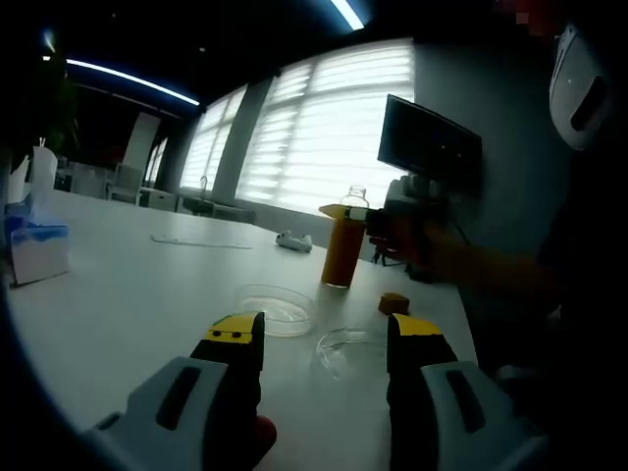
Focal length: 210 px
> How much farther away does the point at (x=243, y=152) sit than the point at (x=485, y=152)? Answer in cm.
With the point at (x=485, y=152) set to zero depth, the point at (x=243, y=152) sits at 151.1 cm.
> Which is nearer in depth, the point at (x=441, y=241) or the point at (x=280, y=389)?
Looking at the point at (x=441, y=241) and the point at (x=280, y=389), what sits nearer the lens is the point at (x=280, y=389).
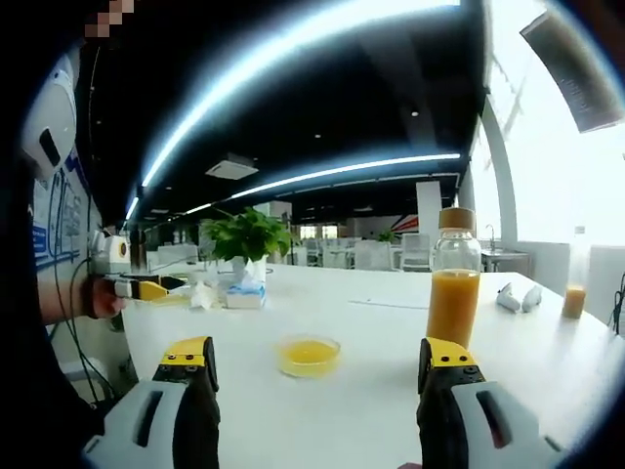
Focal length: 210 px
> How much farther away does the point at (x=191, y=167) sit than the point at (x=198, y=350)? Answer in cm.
With the point at (x=198, y=350) set to zero depth, the point at (x=191, y=167) sits at 364.5 cm.
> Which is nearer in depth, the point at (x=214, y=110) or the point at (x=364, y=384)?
Looking at the point at (x=214, y=110) and the point at (x=364, y=384), what sits nearer the lens is the point at (x=364, y=384).
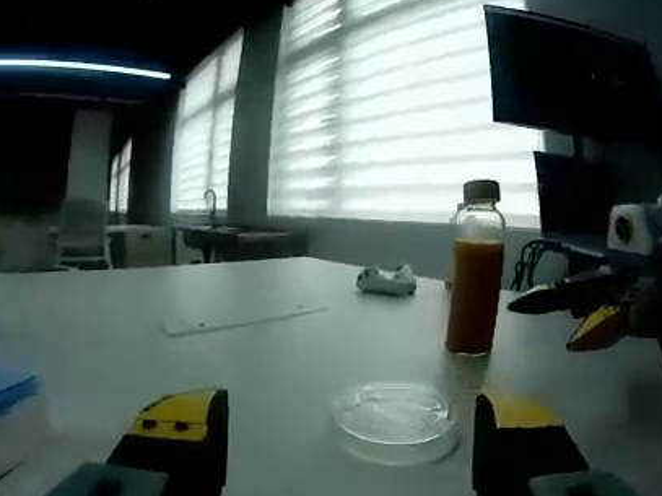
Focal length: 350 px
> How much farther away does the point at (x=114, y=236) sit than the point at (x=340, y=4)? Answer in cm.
With the point at (x=340, y=4) set to zero depth, the point at (x=114, y=236) sits at 89.8 cm.
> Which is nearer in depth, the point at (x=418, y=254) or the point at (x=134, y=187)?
Looking at the point at (x=418, y=254) and the point at (x=134, y=187), what sits nearer the lens is the point at (x=418, y=254).
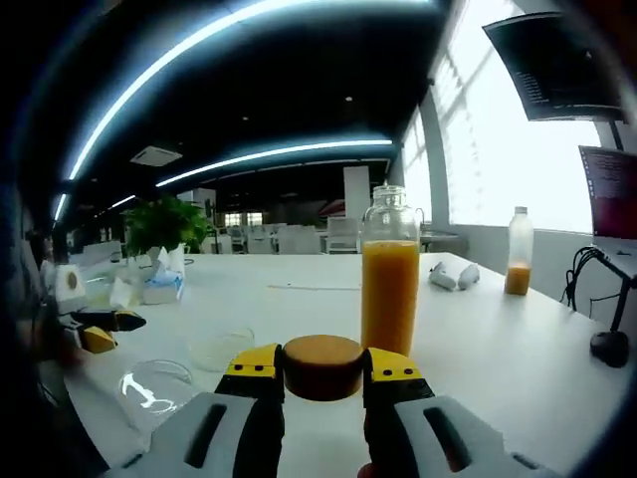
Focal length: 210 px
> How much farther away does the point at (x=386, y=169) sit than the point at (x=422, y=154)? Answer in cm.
With the point at (x=422, y=154) set to zero depth, the point at (x=386, y=169) sits at 232.0 cm.
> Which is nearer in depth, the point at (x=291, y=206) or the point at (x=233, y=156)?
Looking at the point at (x=291, y=206) and the point at (x=233, y=156), what sits nearer the lens is the point at (x=233, y=156).
